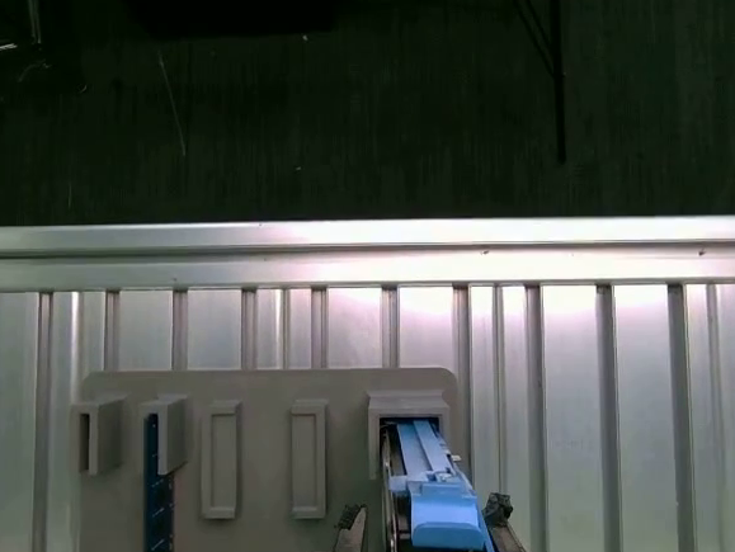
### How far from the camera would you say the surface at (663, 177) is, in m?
1.066 m

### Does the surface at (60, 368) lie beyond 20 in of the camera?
no

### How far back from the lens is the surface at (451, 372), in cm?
26.9 cm

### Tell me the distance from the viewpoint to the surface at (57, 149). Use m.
1.112 m

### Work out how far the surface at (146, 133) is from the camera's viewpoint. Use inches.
43.6 in

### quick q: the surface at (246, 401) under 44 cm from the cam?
yes

